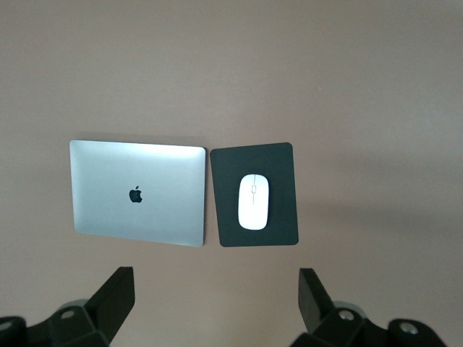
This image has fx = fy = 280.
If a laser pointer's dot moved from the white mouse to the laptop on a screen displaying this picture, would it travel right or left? left
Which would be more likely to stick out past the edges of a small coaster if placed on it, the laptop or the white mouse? the laptop
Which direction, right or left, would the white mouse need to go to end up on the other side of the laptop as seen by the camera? left
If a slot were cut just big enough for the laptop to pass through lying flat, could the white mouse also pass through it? yes
